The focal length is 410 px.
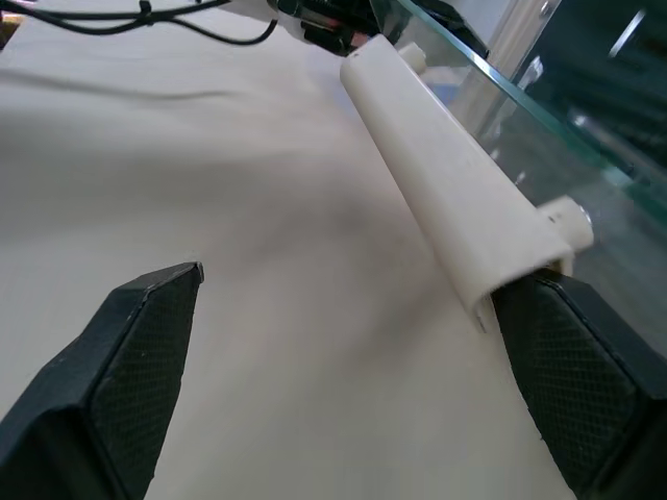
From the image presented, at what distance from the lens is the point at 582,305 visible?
6.8cm

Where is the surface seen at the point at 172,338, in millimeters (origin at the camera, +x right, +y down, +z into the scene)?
(-31, 18, 81)

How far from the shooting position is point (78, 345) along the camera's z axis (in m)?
0.06

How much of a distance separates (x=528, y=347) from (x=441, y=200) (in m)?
0.04

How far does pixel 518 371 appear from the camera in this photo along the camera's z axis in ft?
0.27

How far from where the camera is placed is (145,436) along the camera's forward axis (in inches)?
2.70

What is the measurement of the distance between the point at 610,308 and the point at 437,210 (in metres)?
0.05

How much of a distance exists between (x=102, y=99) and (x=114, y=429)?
325mm

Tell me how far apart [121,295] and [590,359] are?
0.260ft

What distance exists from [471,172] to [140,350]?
3.21 inches

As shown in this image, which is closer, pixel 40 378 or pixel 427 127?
pixel 40 378

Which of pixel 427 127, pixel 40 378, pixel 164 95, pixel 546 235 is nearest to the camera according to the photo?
pixel 40 378

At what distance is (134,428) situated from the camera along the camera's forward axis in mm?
66

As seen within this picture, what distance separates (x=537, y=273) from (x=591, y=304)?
12 millimetres

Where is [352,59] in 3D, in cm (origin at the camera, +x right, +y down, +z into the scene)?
(0.9, -7.4, 16.1)

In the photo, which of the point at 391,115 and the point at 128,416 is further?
the point at 391,115

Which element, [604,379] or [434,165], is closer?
[604,379]

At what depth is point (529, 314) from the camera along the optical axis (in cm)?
7.7

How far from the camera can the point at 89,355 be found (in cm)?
6.1

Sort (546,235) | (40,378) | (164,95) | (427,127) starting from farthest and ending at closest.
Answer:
(164,95), (427,127), (546,235), (40,378)

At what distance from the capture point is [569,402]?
0.220ft

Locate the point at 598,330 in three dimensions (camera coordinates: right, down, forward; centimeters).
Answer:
(4.2, 1.3, 6.3)

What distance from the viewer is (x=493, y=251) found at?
86 mm
